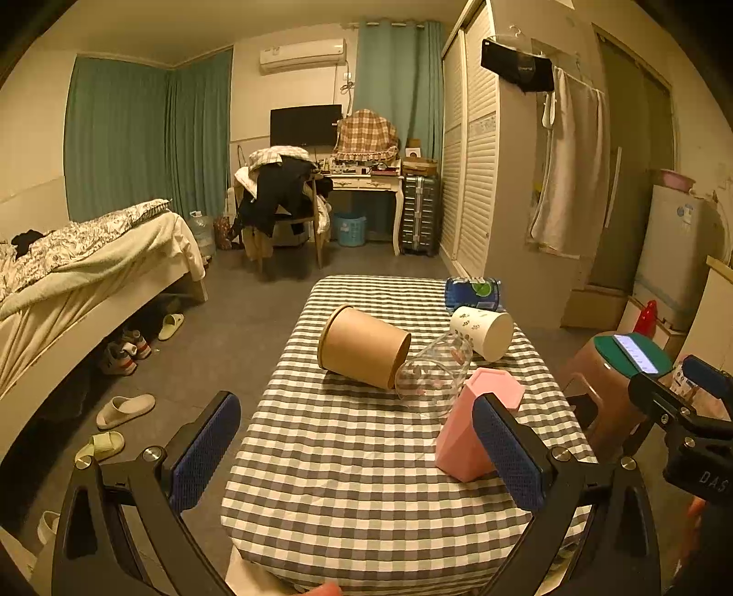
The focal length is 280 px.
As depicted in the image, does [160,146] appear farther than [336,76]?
Yes

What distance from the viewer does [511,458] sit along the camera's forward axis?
0.243 ft

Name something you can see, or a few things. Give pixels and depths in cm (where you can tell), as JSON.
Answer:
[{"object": "tabletop", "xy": [348, 486], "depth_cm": 21.5}, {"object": "pink cup", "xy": [460, 443], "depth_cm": 20.6}, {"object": "blue pack", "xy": [474, 294], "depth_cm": 46.5}, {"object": "brown paper tub", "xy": [364, 346], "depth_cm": 30.3}, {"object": "clear glass", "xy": [433, 374]}, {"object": "white paper cup", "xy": [481, 326], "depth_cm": 35.2}]

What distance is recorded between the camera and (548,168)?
3.256 feet

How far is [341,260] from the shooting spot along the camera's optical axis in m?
2.319

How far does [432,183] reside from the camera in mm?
2124

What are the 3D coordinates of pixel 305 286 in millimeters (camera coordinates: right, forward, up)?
(-335, 1853, 181)

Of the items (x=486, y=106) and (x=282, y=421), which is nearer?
(x=282, y=421)

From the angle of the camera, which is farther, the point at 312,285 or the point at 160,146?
the point at 160,146

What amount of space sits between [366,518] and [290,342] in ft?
0.920

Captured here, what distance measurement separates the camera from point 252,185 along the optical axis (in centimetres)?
157.4

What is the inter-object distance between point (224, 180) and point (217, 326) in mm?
2234

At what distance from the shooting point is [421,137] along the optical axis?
227.1 centimetres

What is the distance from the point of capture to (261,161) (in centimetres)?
146.6

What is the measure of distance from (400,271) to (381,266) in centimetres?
15.6

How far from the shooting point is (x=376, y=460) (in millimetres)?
241

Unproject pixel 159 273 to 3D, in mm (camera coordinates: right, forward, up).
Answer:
(-1003, 1177, 210)

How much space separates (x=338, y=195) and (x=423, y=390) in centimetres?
262.3
